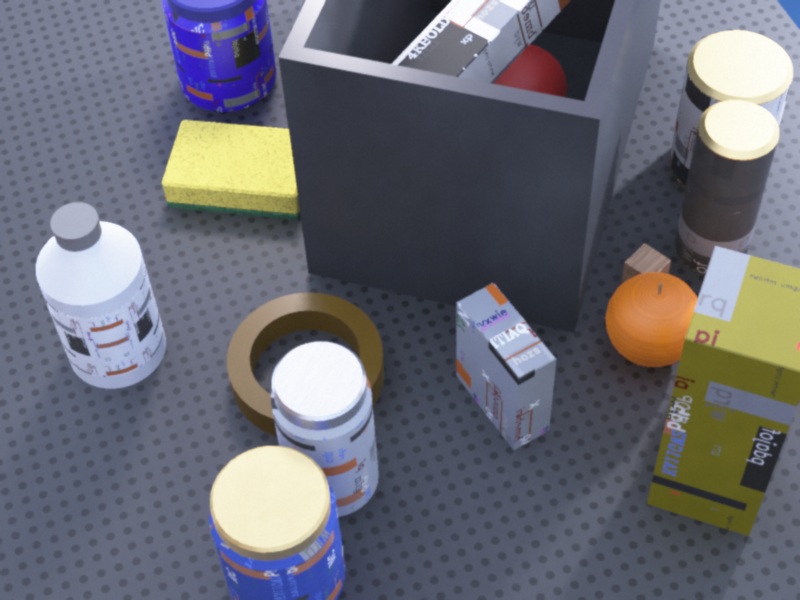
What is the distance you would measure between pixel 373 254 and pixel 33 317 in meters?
0.253

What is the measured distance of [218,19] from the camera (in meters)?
1.067

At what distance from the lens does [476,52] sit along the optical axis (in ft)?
3.216

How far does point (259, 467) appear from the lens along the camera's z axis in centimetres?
83.4

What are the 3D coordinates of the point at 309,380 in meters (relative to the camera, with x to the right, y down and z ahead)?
(-0.054, 0.048, 0.848)

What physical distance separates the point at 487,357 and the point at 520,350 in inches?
1.13

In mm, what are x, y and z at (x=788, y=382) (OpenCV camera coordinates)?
(211, 45, 773)

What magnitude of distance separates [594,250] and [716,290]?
23.9 cm

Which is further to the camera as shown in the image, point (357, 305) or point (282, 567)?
point (357, 305)

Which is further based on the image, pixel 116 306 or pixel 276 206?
pixel 276 206

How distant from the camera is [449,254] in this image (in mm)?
983

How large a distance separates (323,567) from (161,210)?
363 millimetres

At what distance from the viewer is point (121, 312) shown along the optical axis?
936 mm

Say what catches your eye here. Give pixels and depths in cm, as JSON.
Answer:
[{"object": "jar", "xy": [277, 527], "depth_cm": 81.1}, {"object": "box", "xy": [504, 365], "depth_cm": 89.8}]

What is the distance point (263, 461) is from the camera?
83.6 centimetres

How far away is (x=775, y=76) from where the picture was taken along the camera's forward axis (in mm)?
1003

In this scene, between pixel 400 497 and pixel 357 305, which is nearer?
pixel 400 497

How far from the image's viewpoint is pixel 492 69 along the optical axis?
3.285 feet
